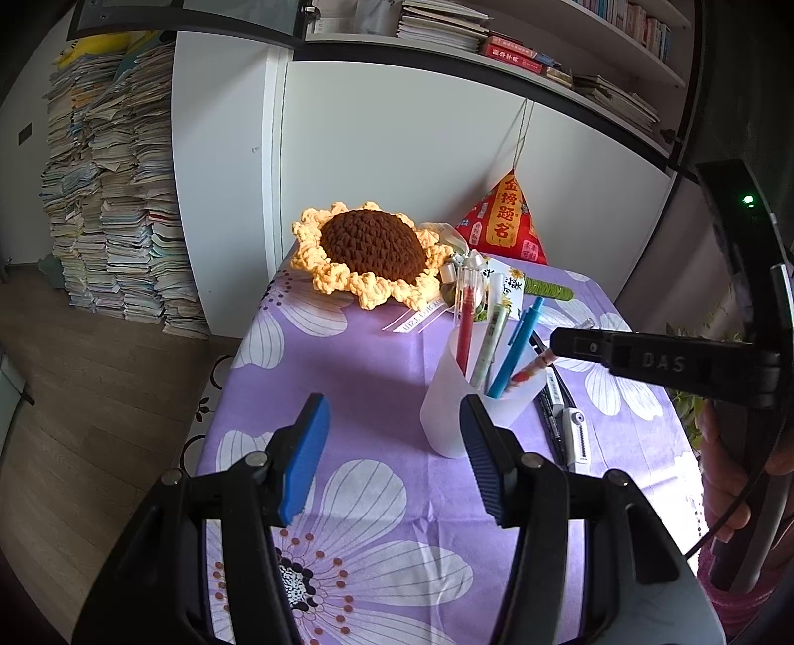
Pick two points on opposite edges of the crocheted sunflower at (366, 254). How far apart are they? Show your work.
Actual size ~ 19.7 cm
Edge pixels: (292, 226), (438, 282)
Apparent size = sqrt((438 - 292)**2 + (282 - 226)**2) = 156 px
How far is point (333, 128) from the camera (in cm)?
52.6
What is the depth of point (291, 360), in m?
0.28
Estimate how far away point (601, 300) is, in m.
0.49
